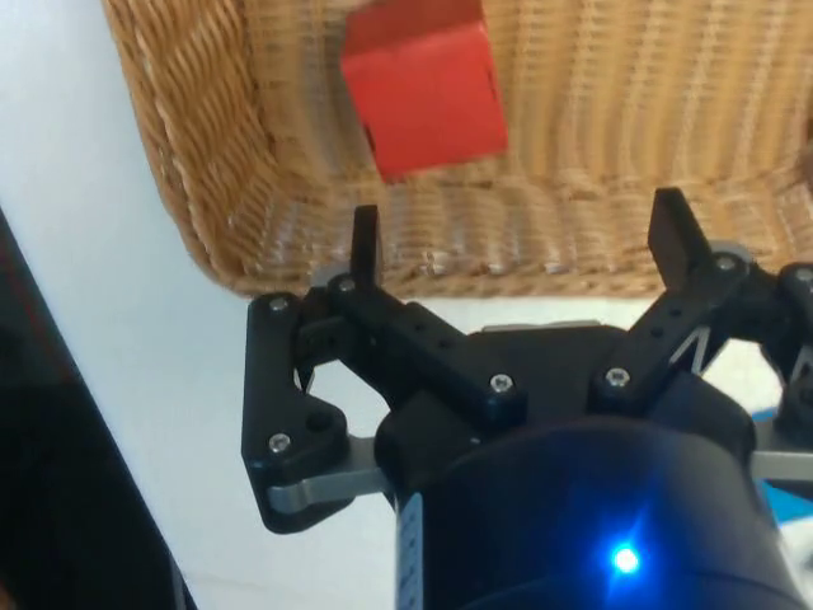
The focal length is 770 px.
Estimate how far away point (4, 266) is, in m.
1.381
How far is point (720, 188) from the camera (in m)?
0.351
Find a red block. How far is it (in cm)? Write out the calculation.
Position in the image: (416, 56)
Edges: (353, 98), (492, 64)
Span in the image = √((492 − 353)² + (98 − 64)²) = 143 px
Real span ≈ 4.9 cm
Distance from the camera = focal length × real span ÷ span in the image = 770 × 4.9 ÷ 143 = 26.4 cm
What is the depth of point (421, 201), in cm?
35.1
